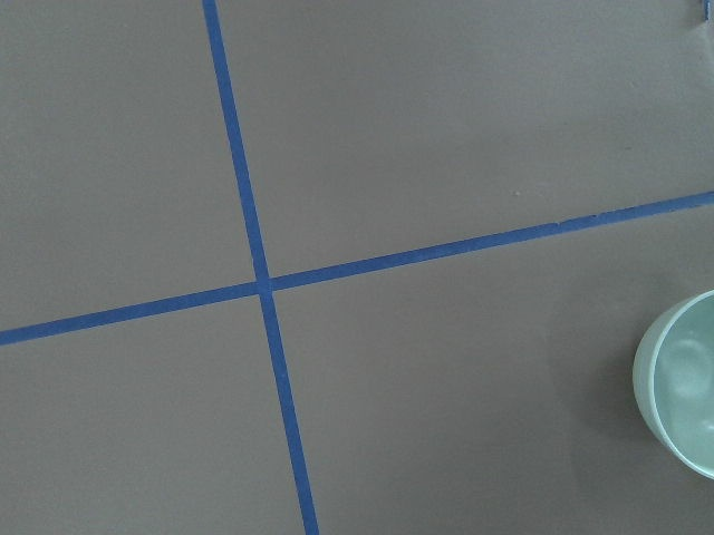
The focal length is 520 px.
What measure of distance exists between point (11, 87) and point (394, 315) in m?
0.33

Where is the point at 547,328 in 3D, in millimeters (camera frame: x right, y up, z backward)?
(148, -45, -405)

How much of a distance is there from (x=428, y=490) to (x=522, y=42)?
1.175 ft

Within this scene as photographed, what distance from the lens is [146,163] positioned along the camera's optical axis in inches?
15.21

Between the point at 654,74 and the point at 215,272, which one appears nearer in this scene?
the point at 215,272

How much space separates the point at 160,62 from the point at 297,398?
0.27 meters

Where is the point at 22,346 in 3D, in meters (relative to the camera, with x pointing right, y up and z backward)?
(-0.241, -0.054, -0.372)

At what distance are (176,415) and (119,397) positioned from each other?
0.140 feet

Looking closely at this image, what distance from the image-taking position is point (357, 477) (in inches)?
15.23

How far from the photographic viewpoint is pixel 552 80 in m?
0.42

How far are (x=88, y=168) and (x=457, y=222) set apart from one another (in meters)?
0.28

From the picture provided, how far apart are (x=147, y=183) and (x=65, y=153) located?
0.06 meters

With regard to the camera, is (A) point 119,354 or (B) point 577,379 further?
(B) point 577,379

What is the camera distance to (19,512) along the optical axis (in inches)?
14.41

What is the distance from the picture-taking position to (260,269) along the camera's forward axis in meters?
0.39

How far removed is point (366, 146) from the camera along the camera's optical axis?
0.40m

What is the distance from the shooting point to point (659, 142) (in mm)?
420

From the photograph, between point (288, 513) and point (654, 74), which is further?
point (654, 74)

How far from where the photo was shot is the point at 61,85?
15.12 inches

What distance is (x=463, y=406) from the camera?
0.40 metres

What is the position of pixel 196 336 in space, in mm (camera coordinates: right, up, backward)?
(-118, -48, -383)
